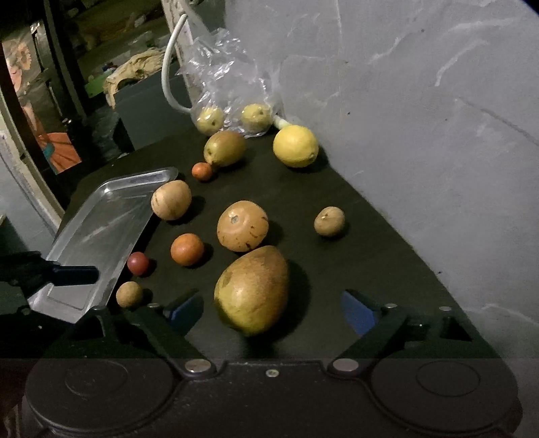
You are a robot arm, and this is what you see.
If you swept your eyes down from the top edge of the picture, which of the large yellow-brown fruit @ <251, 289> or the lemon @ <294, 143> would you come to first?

the lemon

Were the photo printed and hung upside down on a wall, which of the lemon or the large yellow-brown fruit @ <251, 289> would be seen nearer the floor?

the lemon

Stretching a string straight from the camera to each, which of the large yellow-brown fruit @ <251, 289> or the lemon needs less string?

the large yellow-brown fruit

